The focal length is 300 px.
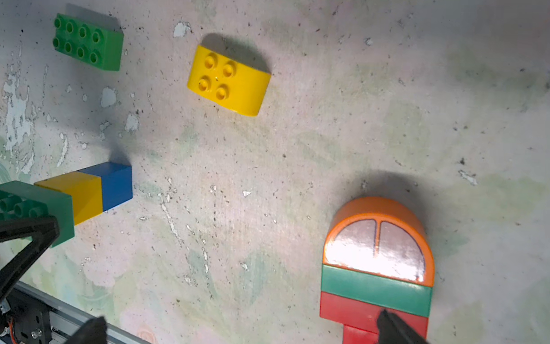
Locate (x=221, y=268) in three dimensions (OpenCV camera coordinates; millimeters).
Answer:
(-49, 80, 274)

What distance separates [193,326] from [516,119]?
0.969ft

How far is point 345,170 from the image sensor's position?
0.223m

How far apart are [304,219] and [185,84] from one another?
0.463ft

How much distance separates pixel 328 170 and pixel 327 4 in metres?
0.105

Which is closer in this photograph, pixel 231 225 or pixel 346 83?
pixel 346 83

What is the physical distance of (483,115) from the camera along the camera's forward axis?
7.60 inches

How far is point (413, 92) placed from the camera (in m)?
0.200

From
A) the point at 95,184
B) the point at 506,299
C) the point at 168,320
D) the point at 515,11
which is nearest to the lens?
the point at 515,11

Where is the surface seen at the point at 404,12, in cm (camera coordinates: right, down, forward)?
(7.6, -9.0, 19.2)

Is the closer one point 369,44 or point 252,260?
point 369,44

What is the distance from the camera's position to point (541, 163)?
0.626 feet

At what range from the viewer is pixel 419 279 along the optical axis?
0.626 ft

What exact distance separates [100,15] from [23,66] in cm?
13.2

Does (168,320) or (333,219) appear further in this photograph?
(168,320)

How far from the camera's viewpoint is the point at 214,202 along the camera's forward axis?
0.859 feet

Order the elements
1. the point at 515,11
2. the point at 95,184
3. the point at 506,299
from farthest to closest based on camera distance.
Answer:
1. the point at 95,184
2. the point at 506,299
3. the point at 515,11

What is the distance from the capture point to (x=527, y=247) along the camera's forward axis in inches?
7.95

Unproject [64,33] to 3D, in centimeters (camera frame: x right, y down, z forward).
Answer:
(-19.3, -11.8, 24.9)

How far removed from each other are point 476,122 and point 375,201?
0.070 meters

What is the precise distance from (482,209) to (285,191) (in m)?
0.122

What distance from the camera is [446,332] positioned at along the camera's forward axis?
0.227 meters

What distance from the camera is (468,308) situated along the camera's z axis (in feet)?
0.719
